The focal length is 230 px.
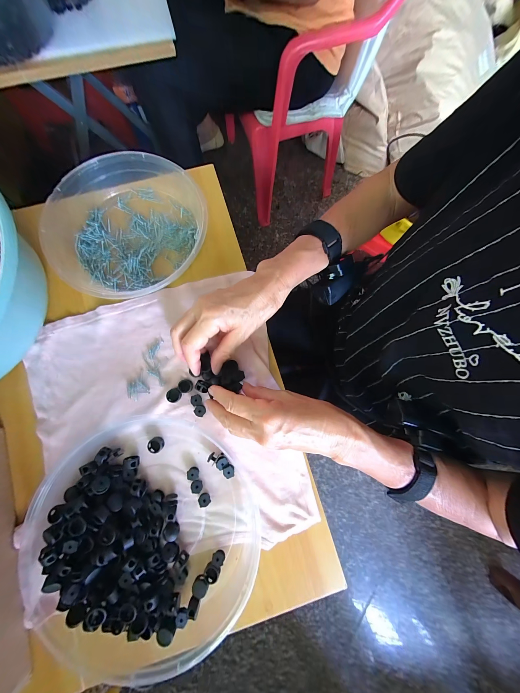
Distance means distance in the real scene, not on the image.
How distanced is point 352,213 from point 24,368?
0.461m

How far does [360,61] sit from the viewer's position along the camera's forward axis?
546 mm

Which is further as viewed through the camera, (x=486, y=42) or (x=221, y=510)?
(x=486, y=42)

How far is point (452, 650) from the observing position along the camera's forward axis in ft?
2.225

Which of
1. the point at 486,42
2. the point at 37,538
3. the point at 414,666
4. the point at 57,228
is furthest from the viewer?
the point at 486,42

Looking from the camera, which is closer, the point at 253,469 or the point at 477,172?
the point at 477,172

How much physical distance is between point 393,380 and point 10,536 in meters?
0.484

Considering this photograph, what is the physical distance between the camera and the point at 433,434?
251 millimetres

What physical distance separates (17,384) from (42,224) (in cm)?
20.4

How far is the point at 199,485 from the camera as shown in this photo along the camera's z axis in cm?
26.7

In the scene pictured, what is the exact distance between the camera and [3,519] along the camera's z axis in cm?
25.1

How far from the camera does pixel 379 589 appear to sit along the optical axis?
0.705 meters

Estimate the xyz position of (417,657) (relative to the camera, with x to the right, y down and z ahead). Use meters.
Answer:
(0.463, 0.916, 0.677)

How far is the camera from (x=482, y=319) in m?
0.167

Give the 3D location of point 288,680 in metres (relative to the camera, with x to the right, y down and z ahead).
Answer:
(0.080, 0.946, 0.650)

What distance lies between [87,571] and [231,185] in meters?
1.205

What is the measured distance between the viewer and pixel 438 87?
0.651m

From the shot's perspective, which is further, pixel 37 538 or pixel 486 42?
pixel 486 42

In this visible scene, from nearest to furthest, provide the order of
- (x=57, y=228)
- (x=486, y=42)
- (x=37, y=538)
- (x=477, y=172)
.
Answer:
1. (x=477, y=172)
2. (x=37, y=538)
3. (x=57, y=228)
4. (x=486, y=42)

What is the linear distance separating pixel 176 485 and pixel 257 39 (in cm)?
84.1

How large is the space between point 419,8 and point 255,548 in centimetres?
122.8

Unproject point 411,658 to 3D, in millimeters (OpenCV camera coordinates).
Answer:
(443, 915, 673)

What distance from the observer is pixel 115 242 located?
0.324 metres
